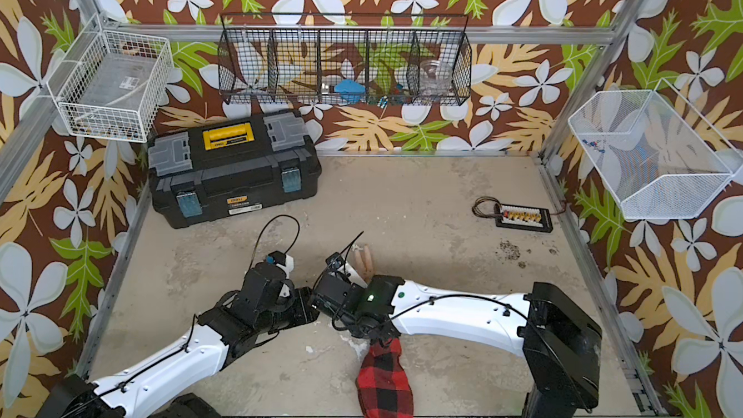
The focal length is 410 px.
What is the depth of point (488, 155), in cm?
125.8
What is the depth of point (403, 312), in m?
0.54
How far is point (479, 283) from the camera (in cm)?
97.1
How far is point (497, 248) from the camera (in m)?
1.03
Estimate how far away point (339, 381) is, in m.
0.83
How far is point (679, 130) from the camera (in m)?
0.78
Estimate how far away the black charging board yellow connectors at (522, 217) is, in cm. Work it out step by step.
True span: about 14.6 cm
Edge pixels: (494, 213), (551, 221)
Span in pixels = sqrt((551 - 494)^2 + (221 - 213)^2) = 58 px
Distance = focal length * true span / span in pixels = 410 * 14.6 / 58 = 103.2 cm
